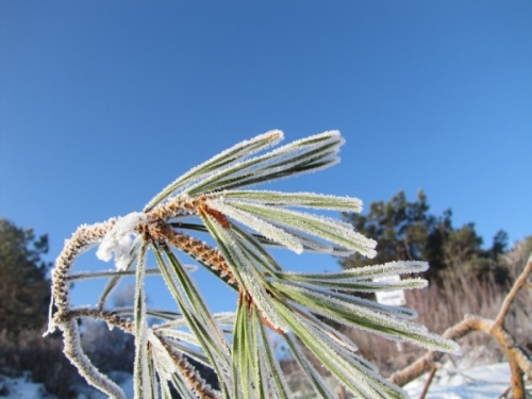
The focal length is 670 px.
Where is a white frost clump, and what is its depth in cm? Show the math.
Position in the image: (120, 239)
Opposite edges: (107, 261), (136, 212)
Span in pixels = √((136 - 107)² + (261 - 212)²) = 57 px
True span ≈ 1.4 cm
Distance = focal length · true span / span in pixels = 670 · 1.4 / 57 = 16.5 cm
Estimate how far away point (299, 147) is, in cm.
16.5
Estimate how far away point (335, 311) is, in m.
0.163
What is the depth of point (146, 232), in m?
0.166
